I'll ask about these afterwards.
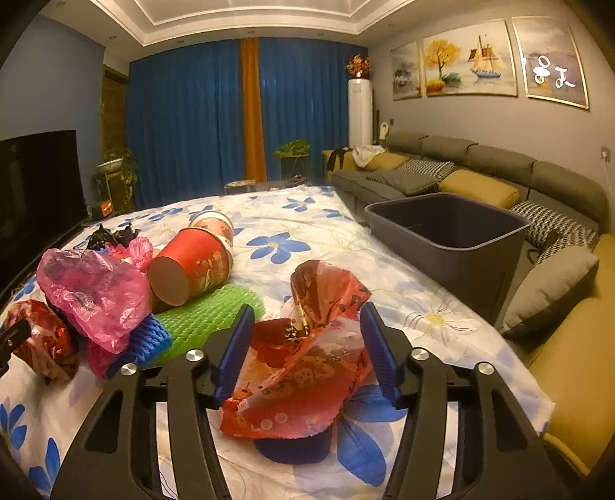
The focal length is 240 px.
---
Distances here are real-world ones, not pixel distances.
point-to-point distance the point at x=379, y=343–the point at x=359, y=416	85 mm
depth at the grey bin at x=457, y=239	422 mm
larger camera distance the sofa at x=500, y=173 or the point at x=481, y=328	The sofa at x=500, y=173
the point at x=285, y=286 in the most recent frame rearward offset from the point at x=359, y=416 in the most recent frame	141 mm
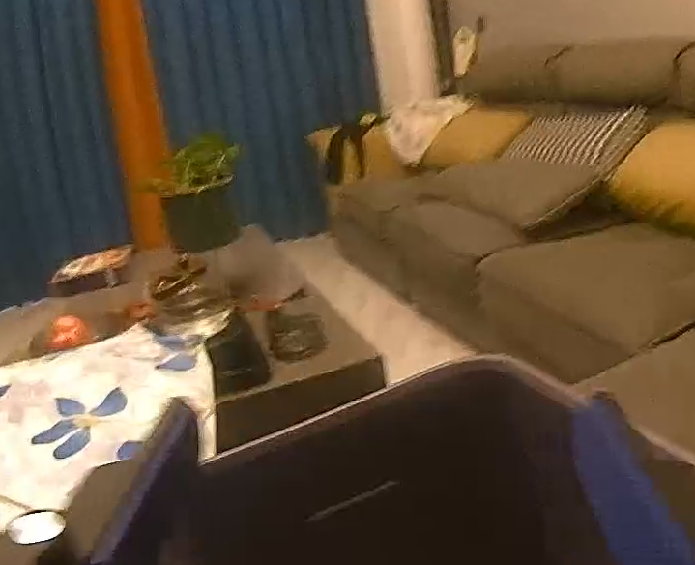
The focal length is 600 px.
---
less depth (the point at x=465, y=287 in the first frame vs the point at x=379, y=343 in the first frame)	The point at x=379, y=343 in the first frame
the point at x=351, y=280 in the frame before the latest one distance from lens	133 mm
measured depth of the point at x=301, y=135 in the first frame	3073 mm
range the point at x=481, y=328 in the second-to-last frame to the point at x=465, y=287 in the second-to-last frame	59 mm
